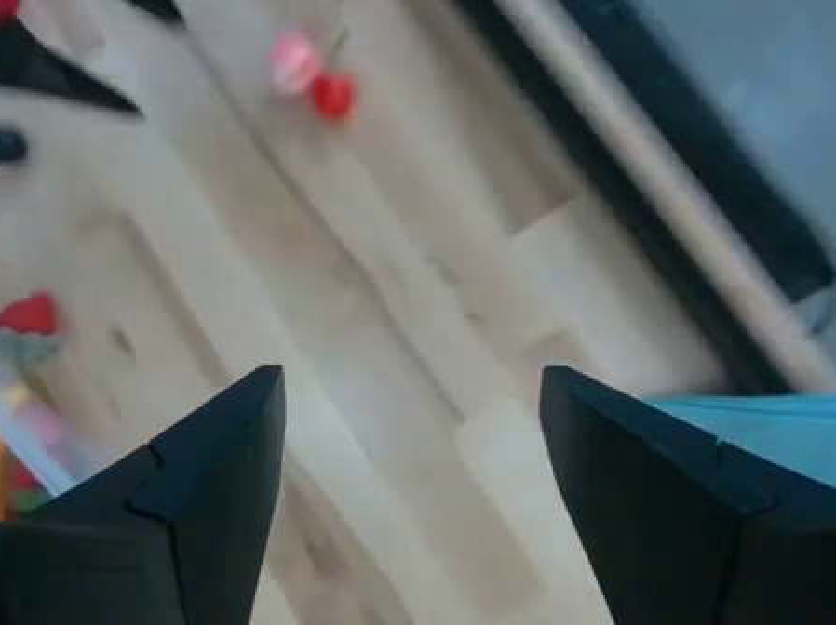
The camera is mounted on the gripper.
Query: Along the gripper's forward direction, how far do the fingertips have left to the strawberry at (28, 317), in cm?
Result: 23.6 cm.
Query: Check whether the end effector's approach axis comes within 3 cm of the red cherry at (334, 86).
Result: No.
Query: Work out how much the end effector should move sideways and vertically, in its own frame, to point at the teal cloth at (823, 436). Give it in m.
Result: Right 0.203 m / down 0.110 m.
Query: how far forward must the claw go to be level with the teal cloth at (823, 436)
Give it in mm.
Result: 146 mm.
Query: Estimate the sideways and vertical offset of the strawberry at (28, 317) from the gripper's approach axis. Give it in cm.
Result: Left 21.6 cm / down 8.8 cm.
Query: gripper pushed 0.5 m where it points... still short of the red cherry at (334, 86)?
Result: No.
